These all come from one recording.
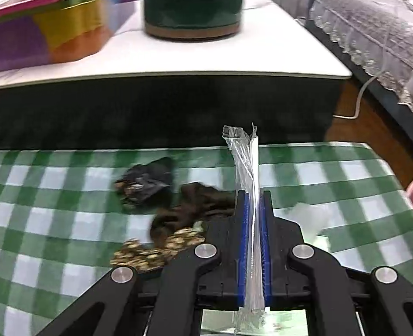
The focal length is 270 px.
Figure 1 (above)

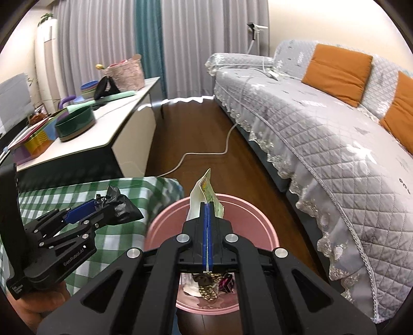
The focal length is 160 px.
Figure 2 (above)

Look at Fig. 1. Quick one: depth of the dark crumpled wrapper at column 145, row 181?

25.1 cm

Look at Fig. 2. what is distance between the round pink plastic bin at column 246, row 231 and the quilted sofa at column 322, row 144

30.3 cm

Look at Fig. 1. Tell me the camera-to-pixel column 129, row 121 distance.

28.5 cm

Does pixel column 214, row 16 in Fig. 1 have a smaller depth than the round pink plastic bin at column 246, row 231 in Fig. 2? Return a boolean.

true

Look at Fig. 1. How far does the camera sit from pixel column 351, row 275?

6.5 cm

